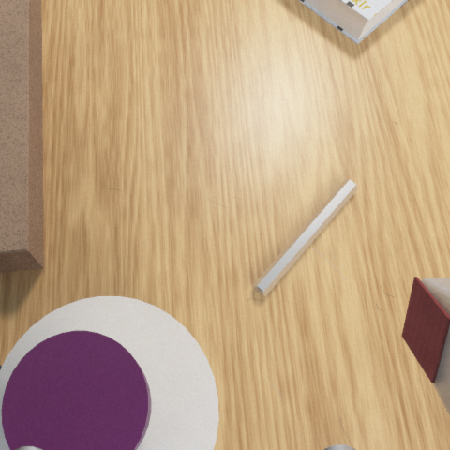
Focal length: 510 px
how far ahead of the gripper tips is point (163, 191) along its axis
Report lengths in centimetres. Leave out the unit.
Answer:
16.8
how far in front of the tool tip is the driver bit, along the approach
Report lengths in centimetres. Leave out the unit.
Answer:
14.2
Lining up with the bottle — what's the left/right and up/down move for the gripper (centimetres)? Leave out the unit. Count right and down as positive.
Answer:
[-1.6, 1.2]
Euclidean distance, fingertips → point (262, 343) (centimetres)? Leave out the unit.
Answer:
15.0
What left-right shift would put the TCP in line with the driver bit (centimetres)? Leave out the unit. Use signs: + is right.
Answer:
6.4
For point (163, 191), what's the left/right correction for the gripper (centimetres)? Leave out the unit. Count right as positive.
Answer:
-0.9
